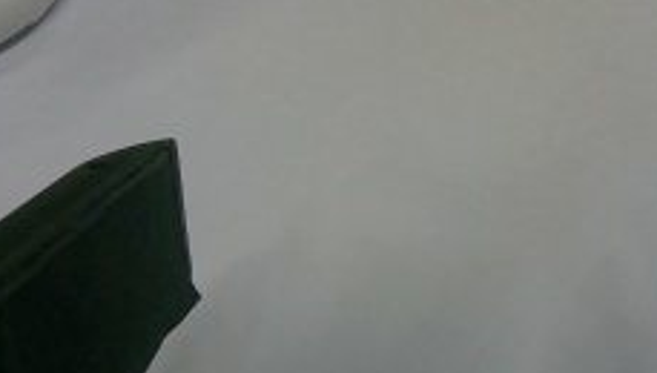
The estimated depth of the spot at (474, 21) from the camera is 0.246 m.
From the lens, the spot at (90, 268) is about 0.074 m away.
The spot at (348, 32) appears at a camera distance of 0.246 m.
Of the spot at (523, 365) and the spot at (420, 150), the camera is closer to the spot at (523, 365).
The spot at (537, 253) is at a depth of 0.175 m.
